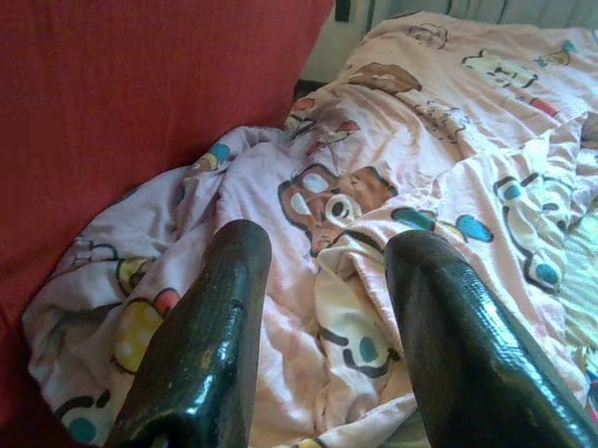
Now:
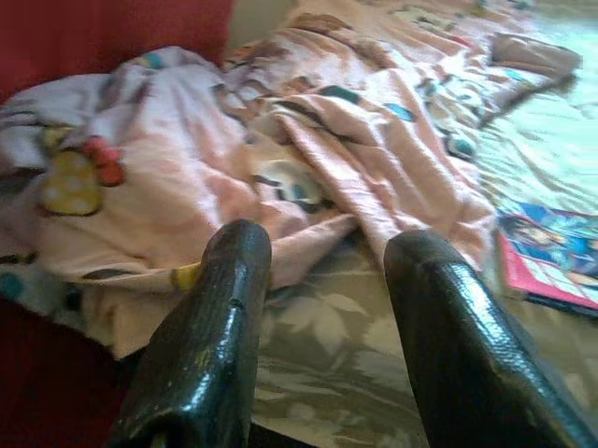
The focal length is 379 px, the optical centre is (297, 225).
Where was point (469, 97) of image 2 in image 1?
[555, 207]
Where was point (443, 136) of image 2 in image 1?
[523, 259]
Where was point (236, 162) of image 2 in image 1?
[303, 303]
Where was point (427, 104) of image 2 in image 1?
[506, 209]
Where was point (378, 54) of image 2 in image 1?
[451, 130]
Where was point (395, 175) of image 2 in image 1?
hidden
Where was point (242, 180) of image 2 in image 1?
[309, 333]
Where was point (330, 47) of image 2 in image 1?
[398, 115]
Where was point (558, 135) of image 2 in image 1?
out of view
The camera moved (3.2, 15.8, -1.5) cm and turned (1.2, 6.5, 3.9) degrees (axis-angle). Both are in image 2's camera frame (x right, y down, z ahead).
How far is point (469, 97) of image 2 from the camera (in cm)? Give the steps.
Same point in image 1: (555, 207)
Lens distortion: small
With the camera's turn undone = (555, 207) rotated by (-1.2, -6.5, -3.9) degrees = (495, 201)
Parallax in y = 201 - 97 = 104 px
Pixels from centre = 201 - 225 = -24 px
Depth = (focal length * move down - pixels from centre * move ahead) / parallax = (379 * 15.8 - (-24) * (-1.5)) / 104 = (5988.2 - 36) / 104 = 5952.2 / 104 = 57.2 cm
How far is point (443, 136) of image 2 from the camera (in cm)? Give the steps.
Same point in image 1: (523, 259)
Lens distortion: small
With the camera's turn undone = (523, 259) rotated by (-1.2, -6.5, -3.9) degrees = (470, 252)
Parallax in y = 252 - 136 = 116 px
Pixels from centre = 252 - 225 = 27 px
Depth = (focal length * move down - pixels from centre * move ahead) / parallax = (379 * 15.8 - 27 * (-1.5)) / 116 = (5988.2 - (-40.5)) / 116 = 6028.7 / 116 = 52.0 cm
